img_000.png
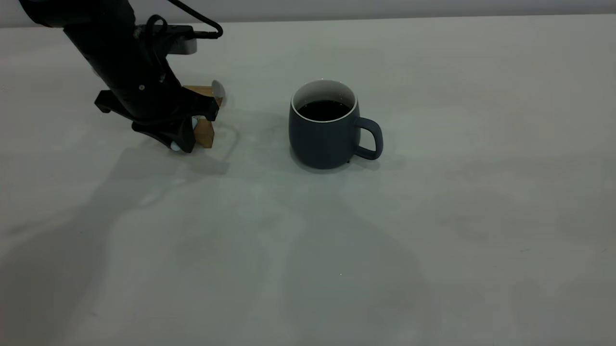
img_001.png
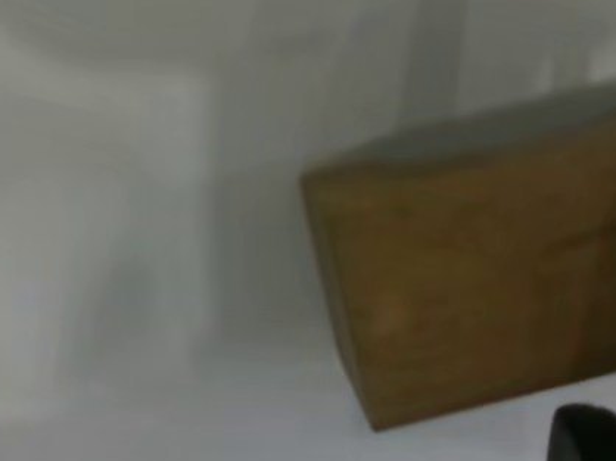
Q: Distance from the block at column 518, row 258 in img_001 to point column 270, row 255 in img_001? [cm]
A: 4.6
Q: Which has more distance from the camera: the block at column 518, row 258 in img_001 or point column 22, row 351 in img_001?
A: point column 22, row 351 in img_001
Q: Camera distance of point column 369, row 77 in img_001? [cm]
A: 14.7
